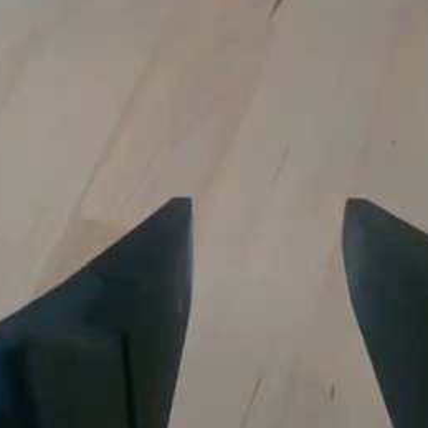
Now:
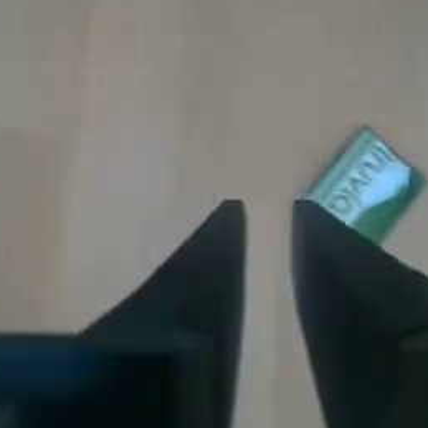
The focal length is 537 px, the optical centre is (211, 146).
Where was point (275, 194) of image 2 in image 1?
out of view
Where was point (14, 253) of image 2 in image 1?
hidden
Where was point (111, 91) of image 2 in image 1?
[243, 205]
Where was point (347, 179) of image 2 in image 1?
out of view
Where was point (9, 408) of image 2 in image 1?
on the gripper
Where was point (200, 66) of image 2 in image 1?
[361, 195]
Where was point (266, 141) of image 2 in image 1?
out of view
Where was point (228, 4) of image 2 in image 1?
[412, 119]
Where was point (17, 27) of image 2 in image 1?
[153, 104]
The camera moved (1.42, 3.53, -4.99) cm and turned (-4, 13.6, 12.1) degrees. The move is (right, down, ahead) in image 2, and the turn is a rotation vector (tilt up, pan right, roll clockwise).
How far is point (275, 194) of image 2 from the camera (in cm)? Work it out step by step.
Same point in image 1: out of view, so can't triangulate
Estimated depth: about 24.4 cm
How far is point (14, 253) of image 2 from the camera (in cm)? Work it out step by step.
Same point in image 1: hidden, so can't triangulate
Estimated depth: about 22.0 cm
